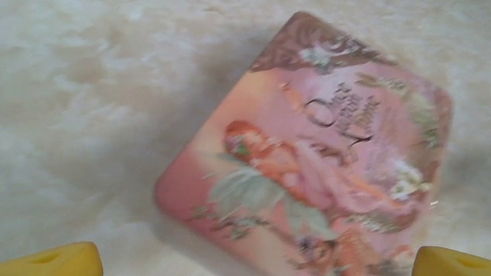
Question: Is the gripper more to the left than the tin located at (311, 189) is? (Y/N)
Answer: Y.

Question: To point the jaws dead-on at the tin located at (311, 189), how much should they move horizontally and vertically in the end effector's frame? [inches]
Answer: 1.5 inches to the right; 2.4 inches down.

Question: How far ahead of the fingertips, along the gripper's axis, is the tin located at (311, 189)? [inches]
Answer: Roughly 4.9 inches.

